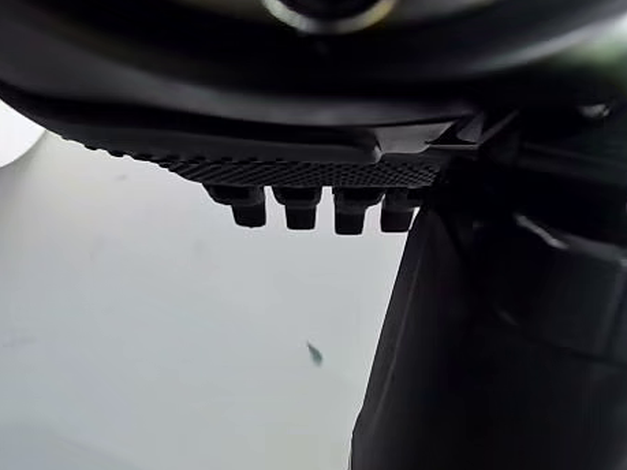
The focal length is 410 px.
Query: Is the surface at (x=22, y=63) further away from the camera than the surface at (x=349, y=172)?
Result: no
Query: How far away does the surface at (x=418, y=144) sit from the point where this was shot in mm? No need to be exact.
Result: 63
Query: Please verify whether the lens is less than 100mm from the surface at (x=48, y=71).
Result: yes
